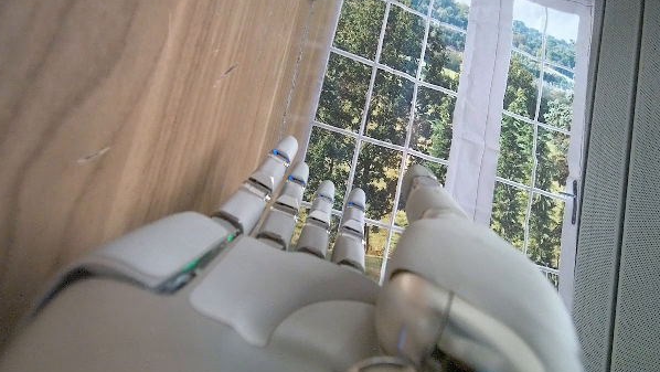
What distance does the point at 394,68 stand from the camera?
28.06 inches

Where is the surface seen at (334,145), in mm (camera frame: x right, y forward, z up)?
(13, 656, 98)

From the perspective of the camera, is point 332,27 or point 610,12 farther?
point 610,12

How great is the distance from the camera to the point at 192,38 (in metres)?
0.13

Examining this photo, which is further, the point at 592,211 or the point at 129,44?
the point at 592,211

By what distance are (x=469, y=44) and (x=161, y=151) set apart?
90.0cm

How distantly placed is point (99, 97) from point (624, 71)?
2.12 m

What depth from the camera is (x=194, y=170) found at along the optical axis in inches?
6.42

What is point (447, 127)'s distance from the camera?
0.71 meters

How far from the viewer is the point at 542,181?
72.2 cm

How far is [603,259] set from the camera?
1182 mm

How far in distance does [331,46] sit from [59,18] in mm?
692

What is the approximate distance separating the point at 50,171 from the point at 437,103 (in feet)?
2.56

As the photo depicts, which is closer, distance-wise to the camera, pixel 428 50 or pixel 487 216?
pixel 487 216

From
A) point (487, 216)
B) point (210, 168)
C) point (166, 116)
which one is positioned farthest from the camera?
point (487, 216)

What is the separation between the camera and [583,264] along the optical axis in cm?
117.4

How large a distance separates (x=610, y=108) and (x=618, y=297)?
88.0cm

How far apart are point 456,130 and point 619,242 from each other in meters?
1.24

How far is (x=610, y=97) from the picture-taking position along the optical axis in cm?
130.9

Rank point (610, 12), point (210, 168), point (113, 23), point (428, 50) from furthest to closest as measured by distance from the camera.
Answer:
point (610, 12) → point (428, 50) → point (210, 168) → point (113, 23)

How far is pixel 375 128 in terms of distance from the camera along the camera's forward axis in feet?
2.22

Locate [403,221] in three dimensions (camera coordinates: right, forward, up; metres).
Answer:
(0.195, 0.650, -0.087)

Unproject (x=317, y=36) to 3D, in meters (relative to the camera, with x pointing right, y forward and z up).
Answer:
(-0.025, 0.511, 0.276)
